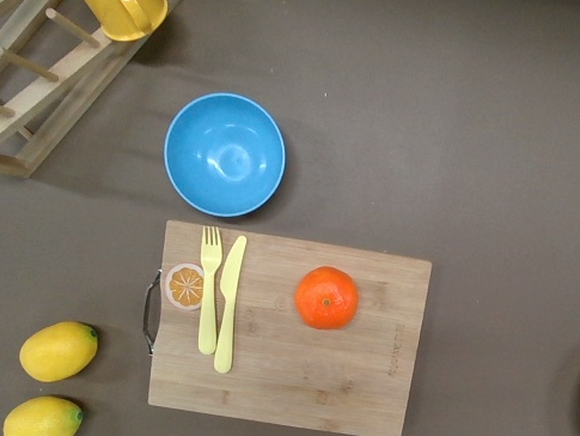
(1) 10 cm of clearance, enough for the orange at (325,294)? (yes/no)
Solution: yes
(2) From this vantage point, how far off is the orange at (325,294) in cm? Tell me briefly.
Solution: That's 52.0 cm.
